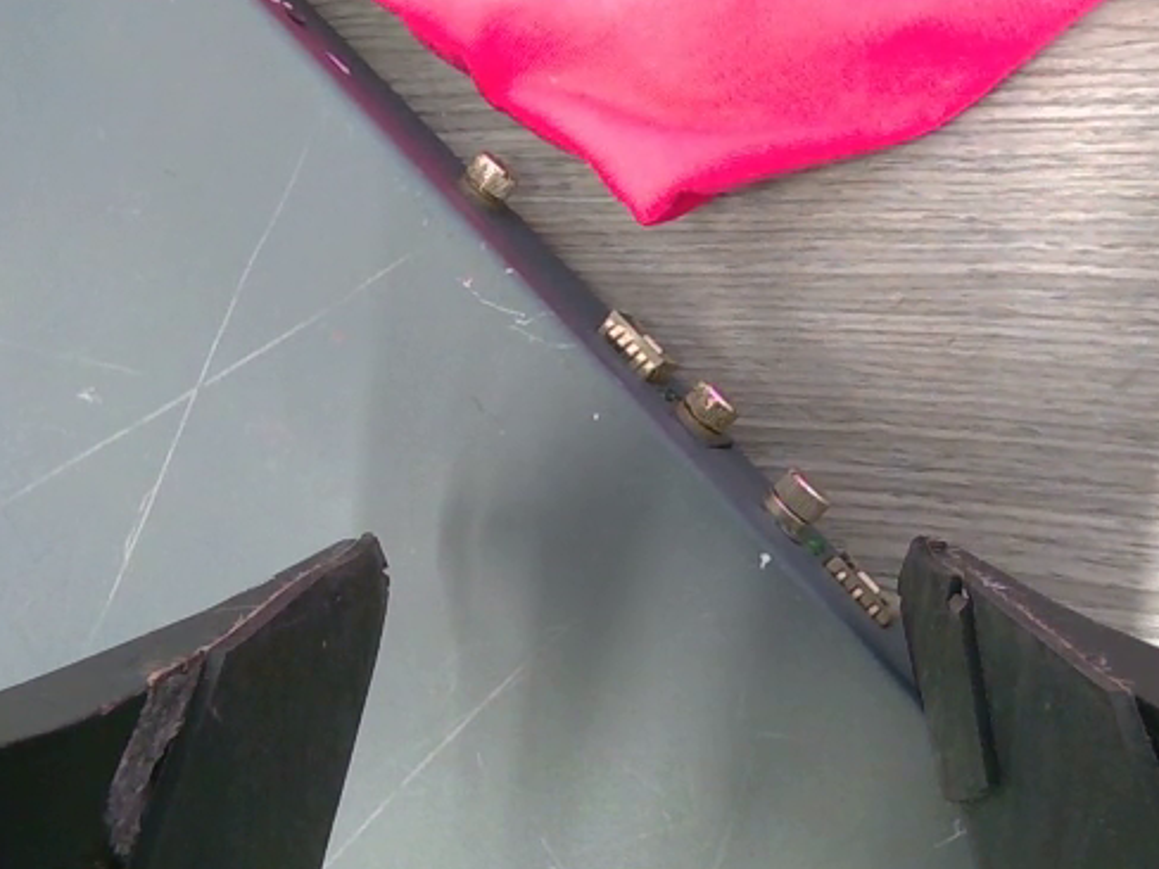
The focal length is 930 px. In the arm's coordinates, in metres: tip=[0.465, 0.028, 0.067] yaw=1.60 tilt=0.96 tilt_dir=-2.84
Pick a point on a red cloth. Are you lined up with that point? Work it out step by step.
Red cloth: pixel (711, 41)
Spot straight below the gripper: (654, 567)
Offset right in the image ≈ 0.004 m
Offset up in the image ≈ 0.098 m
Image right, in the arm's axes = (cos(yaw), sin(yaw)) = (cos(1.60), sin(1.60)) = (-0.029, 1.000)
Image up, in the arm's axes = (-sin(yaw), cos(yaw)) = (-1.000, -0.029)
Move = offset right × image right + offset up × image up = 0.004 × (-0.029, 1.000) + 0.098 × (-1.000, -0.029) = (-0.098, 0.001) m
Target = tip + move = (0.465, 0.028) + (-0.098, 0.001) = (0.367, 0.029) m
Length of the move = √((-0.098)² + 0.001²) = 0.098 m
Lined up (within 0.02 m)? 0.098 ≥ 0.02, so no
